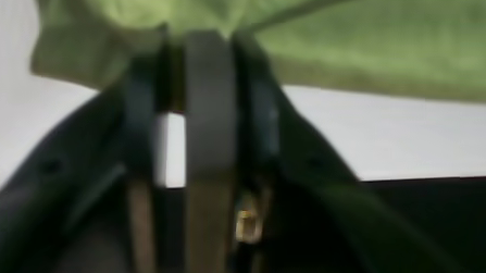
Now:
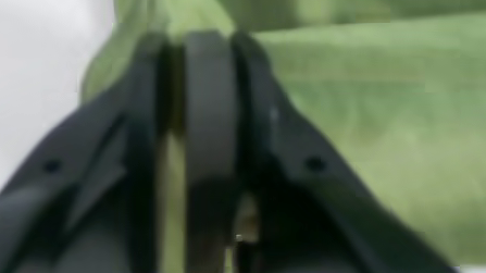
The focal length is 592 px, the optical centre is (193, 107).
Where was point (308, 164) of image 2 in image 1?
on the gripper
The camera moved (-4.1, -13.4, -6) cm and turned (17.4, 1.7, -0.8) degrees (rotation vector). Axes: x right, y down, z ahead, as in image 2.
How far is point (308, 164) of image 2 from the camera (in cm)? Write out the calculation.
In image 1: it moves with the camera, so can't triangulate
Estimated depth ≈ 8.8 cm
